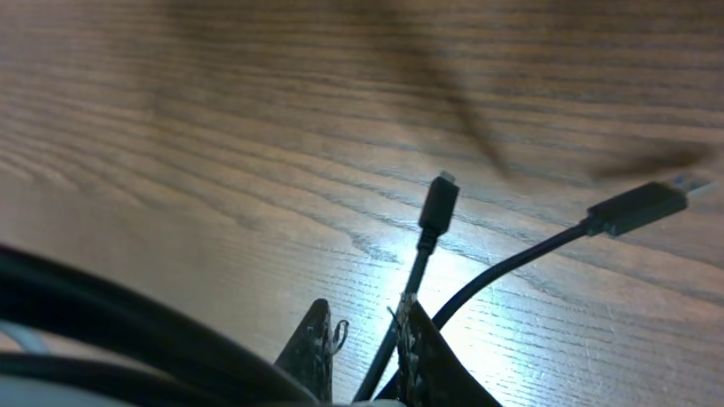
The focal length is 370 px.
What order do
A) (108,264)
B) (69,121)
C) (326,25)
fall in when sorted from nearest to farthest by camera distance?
(326,25), (69,121), (108,264)

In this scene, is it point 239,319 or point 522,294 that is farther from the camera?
point 239,319

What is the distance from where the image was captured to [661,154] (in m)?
0.15

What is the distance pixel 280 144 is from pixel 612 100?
0.16 metres

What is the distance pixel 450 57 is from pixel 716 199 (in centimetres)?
11.9

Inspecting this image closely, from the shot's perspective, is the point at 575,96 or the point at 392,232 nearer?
the point at 575,96

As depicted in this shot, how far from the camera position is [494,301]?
0.609 ft

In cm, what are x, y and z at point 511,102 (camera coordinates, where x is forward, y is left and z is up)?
(16.2, -6.6, 4.4)

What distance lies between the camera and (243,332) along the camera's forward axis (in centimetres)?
25.8

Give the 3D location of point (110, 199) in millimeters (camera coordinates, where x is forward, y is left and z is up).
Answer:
(282, 193, 3)

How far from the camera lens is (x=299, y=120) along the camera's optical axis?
0.20 metres

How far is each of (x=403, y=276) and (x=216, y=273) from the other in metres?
0.13

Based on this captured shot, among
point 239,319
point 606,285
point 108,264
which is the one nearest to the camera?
point 606,285

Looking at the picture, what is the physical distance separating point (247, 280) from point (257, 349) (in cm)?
5.1

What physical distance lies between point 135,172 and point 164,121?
50mm

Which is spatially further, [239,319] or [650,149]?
[239,319]

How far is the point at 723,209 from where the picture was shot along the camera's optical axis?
5.64 inches

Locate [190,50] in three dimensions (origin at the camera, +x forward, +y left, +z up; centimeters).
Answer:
(22.2, 10.4, 9.2)

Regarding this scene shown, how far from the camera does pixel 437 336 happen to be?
0.240 feet

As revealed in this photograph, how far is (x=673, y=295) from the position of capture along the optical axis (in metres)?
0.16

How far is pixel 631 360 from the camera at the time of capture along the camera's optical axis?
0.17 meters

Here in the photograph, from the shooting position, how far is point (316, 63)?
0.19 metres

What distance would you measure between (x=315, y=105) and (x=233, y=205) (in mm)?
86
